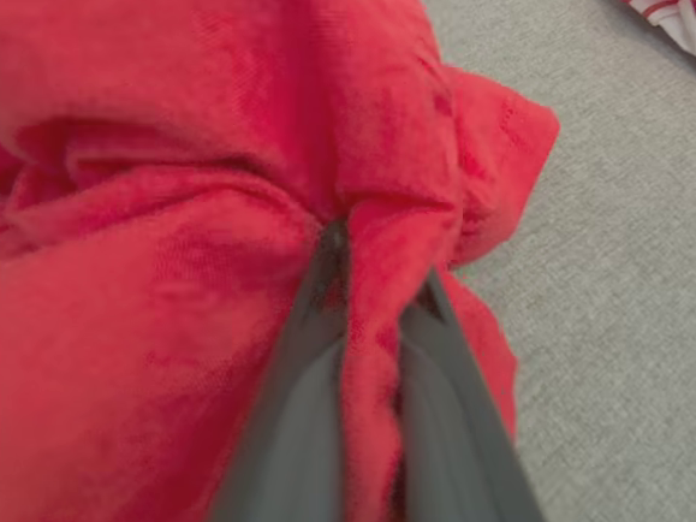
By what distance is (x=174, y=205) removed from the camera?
92mm

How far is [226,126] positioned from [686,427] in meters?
0.152

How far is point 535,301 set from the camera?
17.0cm

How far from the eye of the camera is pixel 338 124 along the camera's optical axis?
0.089 metres

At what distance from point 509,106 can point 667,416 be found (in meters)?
0.101

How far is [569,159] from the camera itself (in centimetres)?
20.1

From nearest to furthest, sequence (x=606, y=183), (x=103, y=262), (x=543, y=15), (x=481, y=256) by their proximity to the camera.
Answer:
(x=103, y=262), (x=481, y=256), (x=606, y=183), (x=543, y=15)

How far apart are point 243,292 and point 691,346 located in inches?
5.87

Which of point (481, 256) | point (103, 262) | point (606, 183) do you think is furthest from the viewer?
point (606, 183)

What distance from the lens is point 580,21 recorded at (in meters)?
0.248

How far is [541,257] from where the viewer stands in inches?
7.02

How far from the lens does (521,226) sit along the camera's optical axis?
0.182 m

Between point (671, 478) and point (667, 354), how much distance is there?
1.40 inches

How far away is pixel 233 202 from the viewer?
0.092 metres

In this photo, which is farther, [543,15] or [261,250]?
[543,15]

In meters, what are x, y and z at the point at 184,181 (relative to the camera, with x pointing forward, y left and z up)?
(0.092, 0.025, 0.012)

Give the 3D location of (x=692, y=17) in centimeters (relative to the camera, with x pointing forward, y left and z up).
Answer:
(24.0, -15.2, 10.7)

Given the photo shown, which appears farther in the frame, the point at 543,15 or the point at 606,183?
the point at 543,15

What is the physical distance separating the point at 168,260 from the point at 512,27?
0.198 meters

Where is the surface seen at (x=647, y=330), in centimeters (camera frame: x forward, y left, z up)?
(17.5, -9.0, -2.1)

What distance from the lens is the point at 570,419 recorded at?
156 mm

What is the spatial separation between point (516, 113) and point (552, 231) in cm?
3.9
